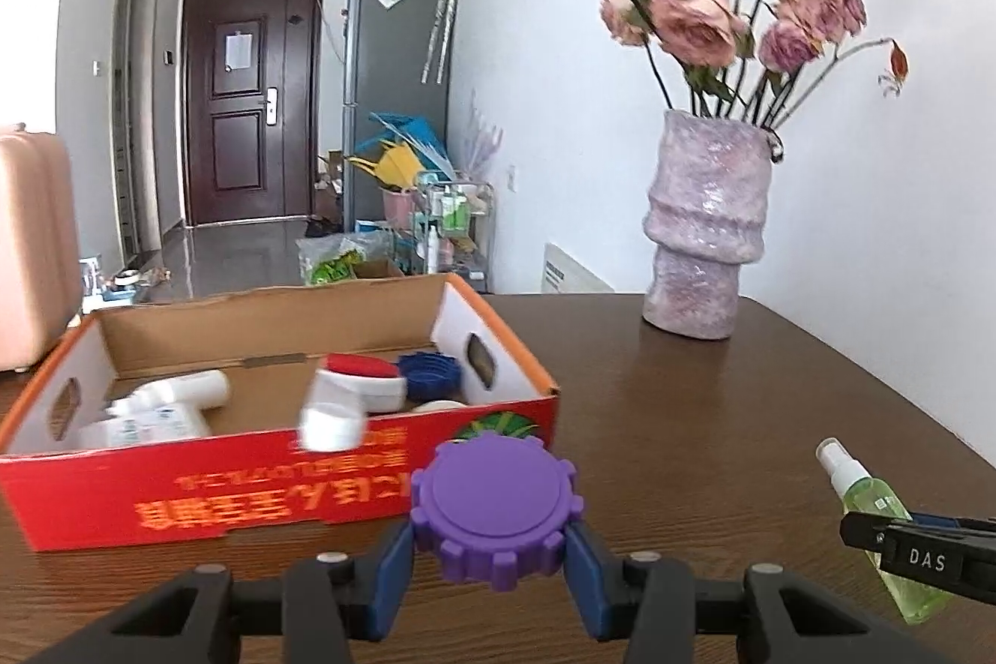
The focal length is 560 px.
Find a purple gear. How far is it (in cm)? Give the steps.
Position in the image: (493, 504)
Edges: (412, 509), (580, 513)
Apparent span = √((580 − 412)² + (513 − 509)²) = 168 px
Real span ≈ 4.7 cm
Distance = focal length × real span / apparent span = 560 × 4.7 / 168 = 15.7 cm
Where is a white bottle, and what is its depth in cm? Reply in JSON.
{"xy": [205, 389], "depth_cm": 37.4}
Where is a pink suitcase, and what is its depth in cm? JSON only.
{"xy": [22, 240], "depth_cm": 36.5}
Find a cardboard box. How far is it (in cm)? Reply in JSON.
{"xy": [251, 473], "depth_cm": 26.8}
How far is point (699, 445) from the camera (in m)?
0.407
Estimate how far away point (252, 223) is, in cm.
422.1
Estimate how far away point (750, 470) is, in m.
0.380
